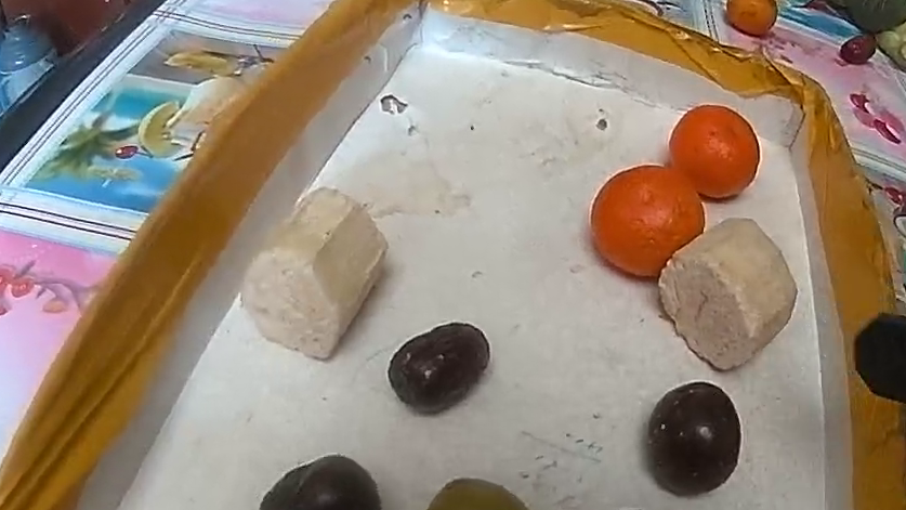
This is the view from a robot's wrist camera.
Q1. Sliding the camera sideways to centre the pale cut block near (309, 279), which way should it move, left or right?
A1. left

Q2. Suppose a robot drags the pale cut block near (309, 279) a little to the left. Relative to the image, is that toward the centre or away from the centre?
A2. away from the centre

